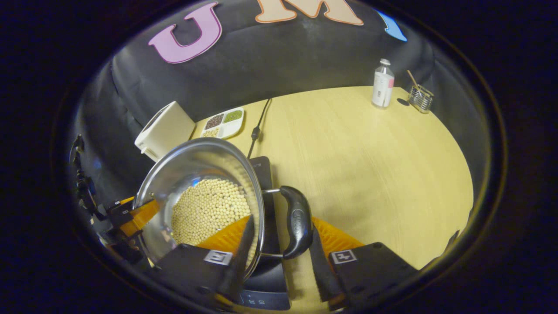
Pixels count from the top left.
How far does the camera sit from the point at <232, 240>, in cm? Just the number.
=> 9.2
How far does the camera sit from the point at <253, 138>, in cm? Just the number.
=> 33.6
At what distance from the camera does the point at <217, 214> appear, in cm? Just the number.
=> 18.6
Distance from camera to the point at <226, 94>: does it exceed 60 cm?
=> no
